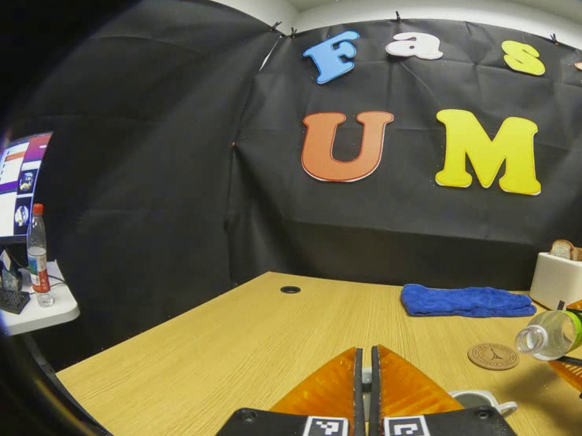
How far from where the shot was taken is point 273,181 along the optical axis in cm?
87.6

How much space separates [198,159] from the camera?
0.83 meters

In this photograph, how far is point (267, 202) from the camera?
88.8 centimetres

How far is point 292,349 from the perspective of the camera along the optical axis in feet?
1.12

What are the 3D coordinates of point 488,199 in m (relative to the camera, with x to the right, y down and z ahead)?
(0.551, -0.081, 0.553)

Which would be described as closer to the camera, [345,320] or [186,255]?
[345,320]

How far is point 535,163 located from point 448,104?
360mm

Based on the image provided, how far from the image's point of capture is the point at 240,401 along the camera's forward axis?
211 millimetres

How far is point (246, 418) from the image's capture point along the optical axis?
0.06m

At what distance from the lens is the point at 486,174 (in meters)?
0.56

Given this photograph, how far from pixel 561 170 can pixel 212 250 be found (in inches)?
48.32

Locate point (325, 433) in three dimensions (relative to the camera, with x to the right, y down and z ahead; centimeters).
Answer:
(0.4, 7.5, 5.1)

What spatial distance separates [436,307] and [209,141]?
3.005 feet

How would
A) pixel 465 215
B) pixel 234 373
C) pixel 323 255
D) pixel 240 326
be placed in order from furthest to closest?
pixel 323 255, pixel 465 215, pixel 240 326, pixel 234 373

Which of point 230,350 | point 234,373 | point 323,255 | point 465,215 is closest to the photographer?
point 234,373

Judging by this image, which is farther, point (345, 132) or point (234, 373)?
point (345, 132)

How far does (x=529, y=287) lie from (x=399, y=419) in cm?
80.2

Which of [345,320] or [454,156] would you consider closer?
[345,320]

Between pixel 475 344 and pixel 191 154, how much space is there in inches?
38.48

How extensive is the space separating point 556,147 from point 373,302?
0.81m

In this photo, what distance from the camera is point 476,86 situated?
58.1 cm

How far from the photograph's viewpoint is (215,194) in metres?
0.90

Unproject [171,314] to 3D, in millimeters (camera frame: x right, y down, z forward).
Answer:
(-446, 352, 758)
